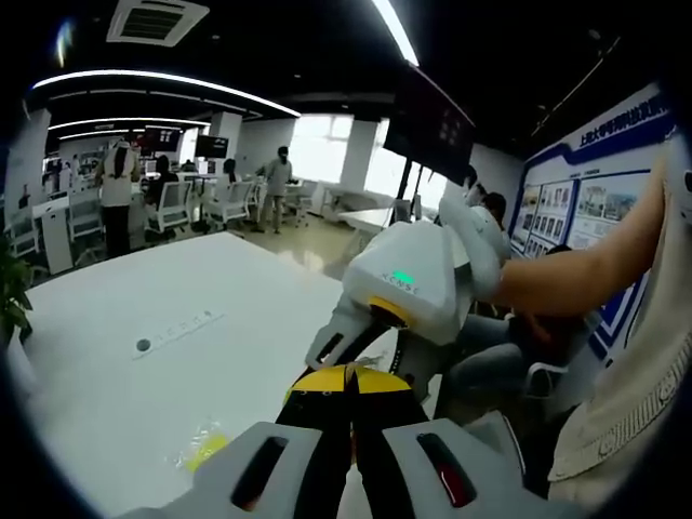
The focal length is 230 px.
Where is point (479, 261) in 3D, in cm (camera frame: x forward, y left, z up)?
(9.6, -6.1, -0.1)

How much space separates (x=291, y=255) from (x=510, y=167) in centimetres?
439.2

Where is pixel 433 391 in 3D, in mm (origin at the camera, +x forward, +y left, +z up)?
(443, -192, -306)

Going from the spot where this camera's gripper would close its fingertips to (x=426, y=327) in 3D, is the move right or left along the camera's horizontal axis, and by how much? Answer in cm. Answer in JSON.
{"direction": "right", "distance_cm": 3.9}

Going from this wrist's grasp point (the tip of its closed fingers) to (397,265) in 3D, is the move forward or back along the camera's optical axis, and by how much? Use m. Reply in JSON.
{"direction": "back", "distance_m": 0.021}

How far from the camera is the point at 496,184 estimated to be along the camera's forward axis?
3.67 m

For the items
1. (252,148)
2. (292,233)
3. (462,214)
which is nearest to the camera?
(462,214)

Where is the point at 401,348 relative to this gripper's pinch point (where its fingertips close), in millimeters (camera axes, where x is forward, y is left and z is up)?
(17, -37, -8)

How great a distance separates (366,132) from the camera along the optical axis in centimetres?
461.9

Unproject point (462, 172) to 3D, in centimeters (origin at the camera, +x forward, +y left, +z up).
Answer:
(98.7, -55.9, 43.6)

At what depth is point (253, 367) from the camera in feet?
1.37

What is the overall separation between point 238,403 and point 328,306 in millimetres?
428

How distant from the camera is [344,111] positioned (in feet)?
15.16

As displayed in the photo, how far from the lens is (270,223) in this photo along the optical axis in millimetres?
4301

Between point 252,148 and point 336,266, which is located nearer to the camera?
point 336,266

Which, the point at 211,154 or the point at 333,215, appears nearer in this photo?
the point at 211,154

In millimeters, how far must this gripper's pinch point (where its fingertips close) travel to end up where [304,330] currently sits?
489

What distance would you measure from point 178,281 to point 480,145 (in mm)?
4953

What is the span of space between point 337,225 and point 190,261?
4.48 meters

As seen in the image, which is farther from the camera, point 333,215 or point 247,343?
point 333,215

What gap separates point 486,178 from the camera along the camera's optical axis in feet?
12.33

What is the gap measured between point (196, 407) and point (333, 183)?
5.30 metres

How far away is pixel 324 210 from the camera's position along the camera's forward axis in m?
5.05

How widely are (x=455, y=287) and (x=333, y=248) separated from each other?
3.55 metres

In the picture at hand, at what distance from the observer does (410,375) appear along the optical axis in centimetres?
13.3

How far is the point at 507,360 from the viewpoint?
0.90 meters

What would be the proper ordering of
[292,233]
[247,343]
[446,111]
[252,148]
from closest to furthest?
[247,343], [446,111], [292,233], [252,148]
